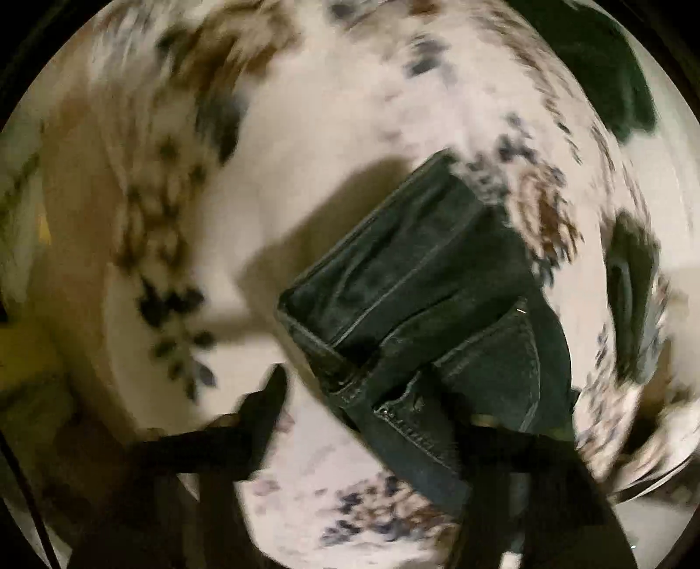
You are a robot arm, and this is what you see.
Find out if the flowered sheet near (x=332, y=127) is farther than 7.8 centimeters from the camera
Yep.
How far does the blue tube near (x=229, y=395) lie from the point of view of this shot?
Blue tube not found.
